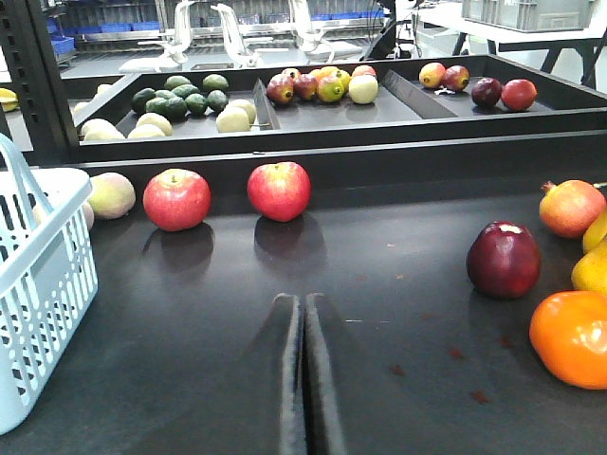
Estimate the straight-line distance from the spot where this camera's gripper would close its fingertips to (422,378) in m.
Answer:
0.368

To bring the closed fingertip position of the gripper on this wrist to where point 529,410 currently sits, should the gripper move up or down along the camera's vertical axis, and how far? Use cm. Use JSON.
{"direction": "down", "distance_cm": 14.0}

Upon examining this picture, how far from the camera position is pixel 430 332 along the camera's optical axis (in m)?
0.501

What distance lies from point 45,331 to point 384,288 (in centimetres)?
36.7

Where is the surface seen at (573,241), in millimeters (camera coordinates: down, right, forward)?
(38, 377, 651)

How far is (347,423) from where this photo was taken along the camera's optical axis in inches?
2.59

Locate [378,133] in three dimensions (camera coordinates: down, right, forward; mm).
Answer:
(-159, 156, 925)

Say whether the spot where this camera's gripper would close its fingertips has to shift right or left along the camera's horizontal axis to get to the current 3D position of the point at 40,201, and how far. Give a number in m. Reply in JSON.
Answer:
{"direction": "left", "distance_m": 0.239}

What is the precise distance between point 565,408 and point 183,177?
55.4 cm

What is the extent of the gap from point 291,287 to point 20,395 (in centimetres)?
29.8

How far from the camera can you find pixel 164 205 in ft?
2.249

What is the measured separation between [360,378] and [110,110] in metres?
1.283

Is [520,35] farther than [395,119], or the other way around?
[520,35]

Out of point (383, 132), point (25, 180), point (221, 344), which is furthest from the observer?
point (383, 132)

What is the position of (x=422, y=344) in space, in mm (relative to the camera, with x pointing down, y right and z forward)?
(135, 126, 486)

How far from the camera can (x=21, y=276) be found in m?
0.383

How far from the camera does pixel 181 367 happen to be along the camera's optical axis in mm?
474

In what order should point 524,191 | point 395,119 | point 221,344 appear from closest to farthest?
point 221,344
point 524,191
point 395,119

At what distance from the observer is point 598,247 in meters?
0.508

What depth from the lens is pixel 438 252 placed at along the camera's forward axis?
0.642 m

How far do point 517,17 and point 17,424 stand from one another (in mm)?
2275

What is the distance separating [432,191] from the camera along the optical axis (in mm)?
826

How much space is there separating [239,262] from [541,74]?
41.40 inches

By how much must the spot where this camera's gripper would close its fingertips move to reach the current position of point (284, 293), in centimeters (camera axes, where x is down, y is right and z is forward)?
(6.8, -1.9, 45.7)

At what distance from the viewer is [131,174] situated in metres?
0.813

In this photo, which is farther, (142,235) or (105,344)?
(142,235)

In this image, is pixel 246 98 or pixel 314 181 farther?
pixel 246 98
